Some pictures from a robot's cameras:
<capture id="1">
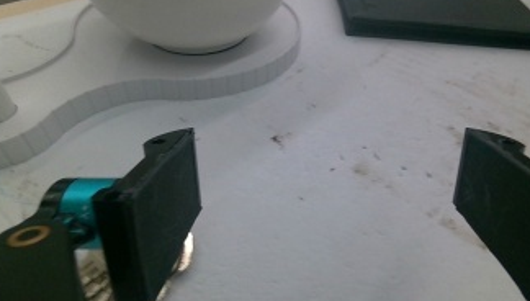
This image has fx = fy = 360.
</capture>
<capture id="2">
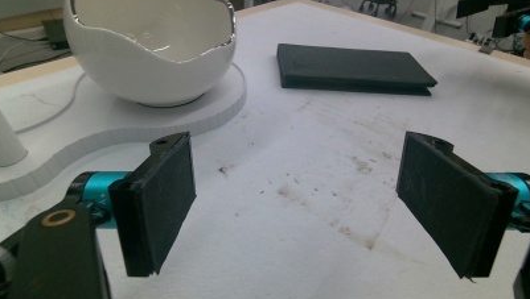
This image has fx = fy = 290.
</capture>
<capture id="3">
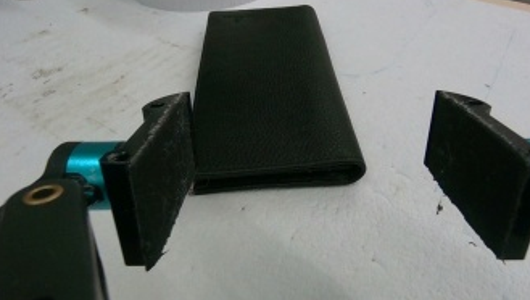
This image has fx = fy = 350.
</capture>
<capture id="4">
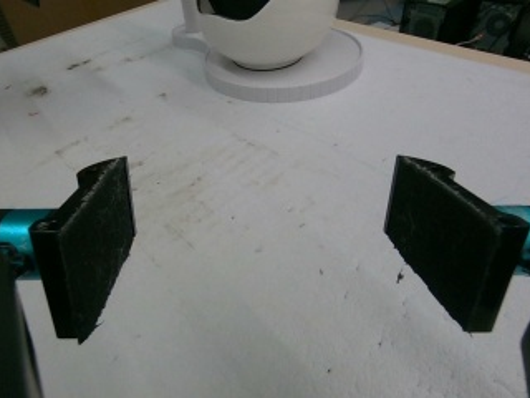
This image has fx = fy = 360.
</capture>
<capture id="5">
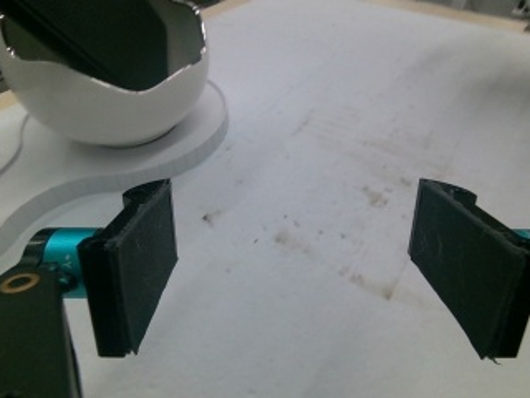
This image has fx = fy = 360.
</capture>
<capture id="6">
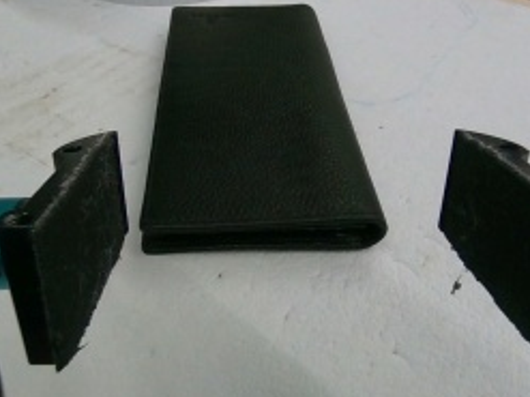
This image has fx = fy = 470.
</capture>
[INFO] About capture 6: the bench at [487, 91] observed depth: 27.2 cm
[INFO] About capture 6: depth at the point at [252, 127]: 21.2 cm
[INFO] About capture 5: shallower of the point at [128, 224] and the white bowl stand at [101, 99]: the point at [128, 224]
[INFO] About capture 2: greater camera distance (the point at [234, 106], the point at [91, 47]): the point at [234, 106]
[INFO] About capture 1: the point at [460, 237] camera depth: 15.9 cm
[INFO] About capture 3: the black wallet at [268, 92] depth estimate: 21.8 cm
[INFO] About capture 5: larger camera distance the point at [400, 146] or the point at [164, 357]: the point at [400, 146]
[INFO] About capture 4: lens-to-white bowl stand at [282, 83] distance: 33.3 cm
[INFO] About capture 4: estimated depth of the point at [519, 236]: 7.8 cm
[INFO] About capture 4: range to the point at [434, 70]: 36.3 cm
